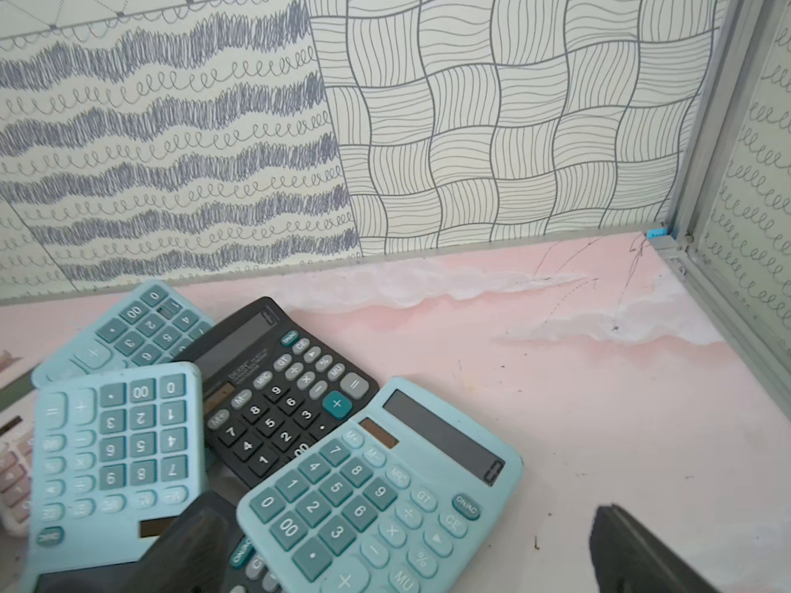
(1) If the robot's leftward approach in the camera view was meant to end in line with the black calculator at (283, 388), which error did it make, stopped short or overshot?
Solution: stopped short
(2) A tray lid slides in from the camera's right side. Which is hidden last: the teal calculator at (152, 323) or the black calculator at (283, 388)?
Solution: the teal calculator
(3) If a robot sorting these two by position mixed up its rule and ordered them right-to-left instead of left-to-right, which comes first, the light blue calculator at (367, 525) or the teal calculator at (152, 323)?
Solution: the light blue calculator
